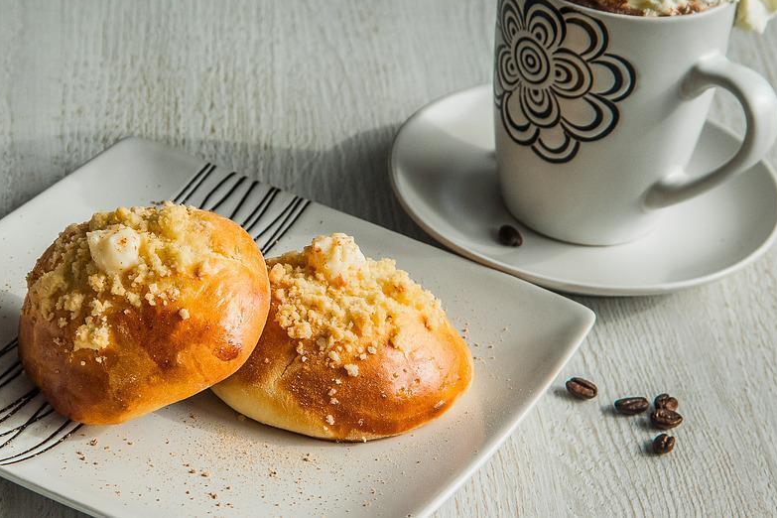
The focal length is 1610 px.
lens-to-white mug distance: 65.7 cm
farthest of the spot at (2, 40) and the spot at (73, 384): The spot at (2, 40)
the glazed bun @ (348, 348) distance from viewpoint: 57.6 cm
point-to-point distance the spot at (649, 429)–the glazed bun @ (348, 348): 13.3 cm
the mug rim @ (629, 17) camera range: 62.7 cm
